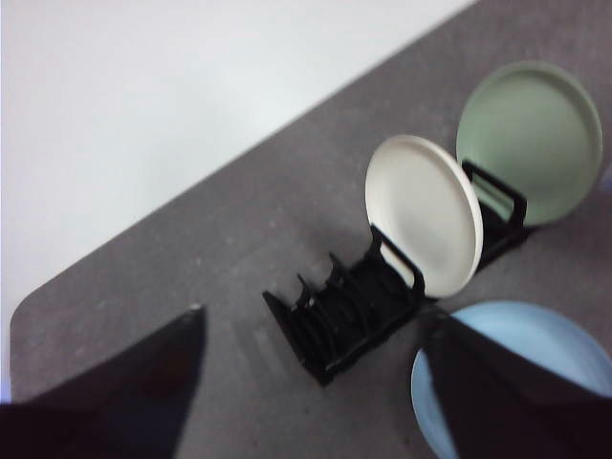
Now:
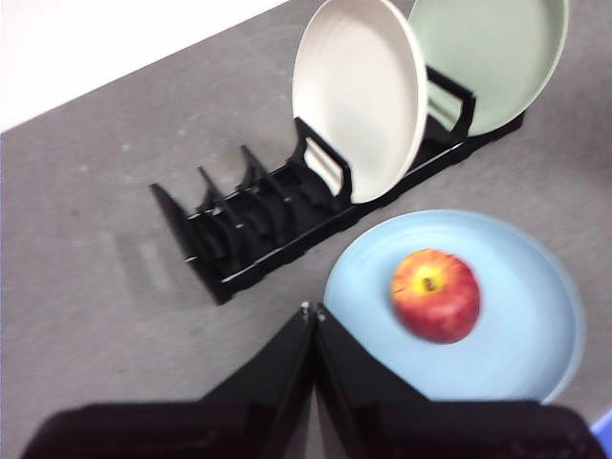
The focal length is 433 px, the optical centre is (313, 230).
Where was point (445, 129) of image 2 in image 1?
[501, 220]
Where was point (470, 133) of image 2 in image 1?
[526, 224]
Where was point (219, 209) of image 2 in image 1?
[314, 300]
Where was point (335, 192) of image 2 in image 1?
[409, 285]
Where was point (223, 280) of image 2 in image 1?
[325, 368]
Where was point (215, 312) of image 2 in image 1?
[321, 393]
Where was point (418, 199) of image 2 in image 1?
[482, 285]
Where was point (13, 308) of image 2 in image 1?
hidden
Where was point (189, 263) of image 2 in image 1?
[302, 363]
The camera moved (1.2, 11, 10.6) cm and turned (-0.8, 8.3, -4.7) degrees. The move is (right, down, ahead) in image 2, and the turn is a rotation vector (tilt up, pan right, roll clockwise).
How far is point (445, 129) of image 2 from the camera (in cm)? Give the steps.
Same point in image 1: (501, 220)
Lens distortion: small
Without the rotation = (501, 220) rotated by (0.8, -8.3, 4.7) degrees = (431, 227)
Shift in y = 227 - 129 = 98 px
Pixels from centre = 227 - 230 = -3 px
Depth = (focal length * move down - pixels from centre * move ahead) / shift = (433 * 11 - (-3) * 10.6) / 98 = (4763 - (-31.8)) / 98 = 4794.8 / 98 = 48.9 cm
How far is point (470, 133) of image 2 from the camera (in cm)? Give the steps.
Same point in image 1: (526, 224)
Lens distortion: small
Without the rotation = (526, 224) rotated by (0.8, -8.3, 4.7) degrees = (453, 232)
Shift in y = 232 - 133 = 99 px
Pixels from centre = 232 - 230 = 2 px
Depth = (focal length * move down - pixels from centre * move ahead) / shift = (433 * 11 - 2 * 10.6) / 99 = (4763 - 21.2) / 99 = 4741.8 / 99 = 47.9 cm
